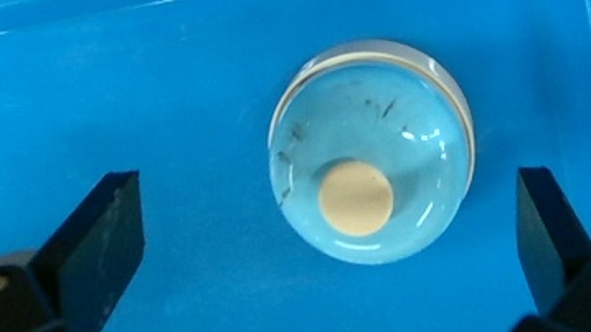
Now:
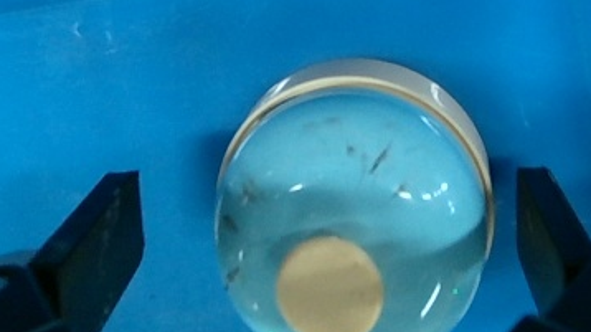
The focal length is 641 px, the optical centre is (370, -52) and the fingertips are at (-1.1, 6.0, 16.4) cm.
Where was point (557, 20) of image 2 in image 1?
[518, 7]
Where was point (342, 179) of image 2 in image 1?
[362, 122]
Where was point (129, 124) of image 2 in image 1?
[197, 92]
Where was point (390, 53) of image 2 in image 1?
[395, 34]
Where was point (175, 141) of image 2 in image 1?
[236, 102]
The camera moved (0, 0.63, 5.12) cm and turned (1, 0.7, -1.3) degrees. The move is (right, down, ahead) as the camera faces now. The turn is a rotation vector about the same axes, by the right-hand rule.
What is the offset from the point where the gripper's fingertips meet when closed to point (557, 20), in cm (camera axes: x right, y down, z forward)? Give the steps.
Same point in image 1: (518, 7)
Lens distortion: small
Without the rotation = (518, 7) rotated by (-1, -0.7, 1.3) degrees = (509, 21)
Disparity in x = 509 − 557 = -48 px
Pixels from centre = 509 − 370 = 139 px
Depth = (focal length × move right − pixels from centre × move ahead) / disparity = (641 × 0 − 139 × 5.12) / (-48) = (0 − 711.68) / (-48) = -711.68 / (-48) = 14.8 cm
Right of the camera = (x − centre x) × depth / focal length = (557 − 370) × 14.8 / 641 = 4.3 cm
Down from the camera = (y − centre y) × depth / focal length = (20 − (-52)) × 14.8 / 641 = 1.7 cm
From the fingertips = (right, down, depth) − fingertips = (4.3, 1.7, 14.8) − (-1.1, 6.0, 16.4) = (5.4, -4.3, -1.6) cm
Between the fingers? no
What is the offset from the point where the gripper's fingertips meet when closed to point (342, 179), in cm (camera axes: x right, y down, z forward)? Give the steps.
Same point in image 1: (362, 122)
Lens distortion: small
Without the rotation = (362, 122) rotated by (-1, -0.7, 1.3) degrees = (350, 134)
Disparity in y = 134 − 179 = -45 px
Pixels from centre = 134 − (-52) = 186 px
Depth = (focal length × move down − pixels from centre × move ahead) / disparity = (641 × 0.63 − 186 × 5.12) / (-45) = (403.83 − 952.32) / (-45) = -548.49 / (-45) = 12.2 cm
Right of the camera = (x − centre x) × depth / focal length = (342 − 370) × 12.2 / 641 = -0.5 cm
Down from the camera = (y − centre y) × depth / focal length = (179 − (-52)) × 12.2 / 641 = 4.4 cm
From the fingertips = (right, down, depth) − fingertips = (-0.5, 4.4, 12.2) − (-1.1, 6.0, 16.4) = (0.6, -1.6, -4.2) cm
Between the fingers? no
